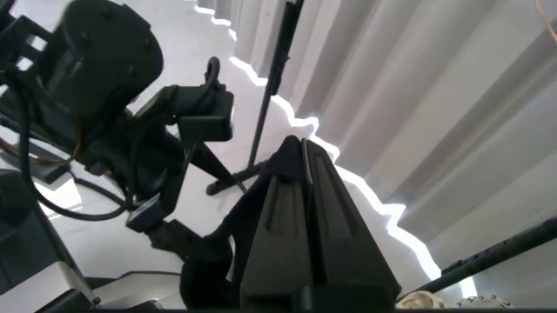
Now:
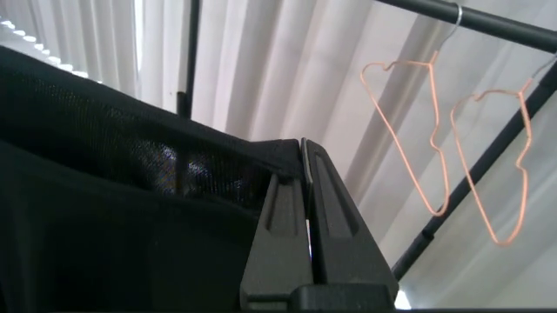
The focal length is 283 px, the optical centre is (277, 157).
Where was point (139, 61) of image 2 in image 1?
out of view
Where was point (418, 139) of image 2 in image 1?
out of view
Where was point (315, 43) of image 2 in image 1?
out of view
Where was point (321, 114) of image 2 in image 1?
[440, 56]
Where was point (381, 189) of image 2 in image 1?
[491, 157]
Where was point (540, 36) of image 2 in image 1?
out of view
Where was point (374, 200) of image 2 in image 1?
[476, 168]
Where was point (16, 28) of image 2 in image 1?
out of view
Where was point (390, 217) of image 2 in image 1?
[490, 191]
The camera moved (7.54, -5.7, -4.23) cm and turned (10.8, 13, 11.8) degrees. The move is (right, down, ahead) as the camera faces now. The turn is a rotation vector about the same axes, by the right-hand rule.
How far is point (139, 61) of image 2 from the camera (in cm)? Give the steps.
In image 1: out of view, so can't triangulate
Estimated depth ≈ 173.7 cm
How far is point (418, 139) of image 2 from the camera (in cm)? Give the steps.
In image 1: out of view, so can't triangulate
Estimated depth ≈ 90.6 cm
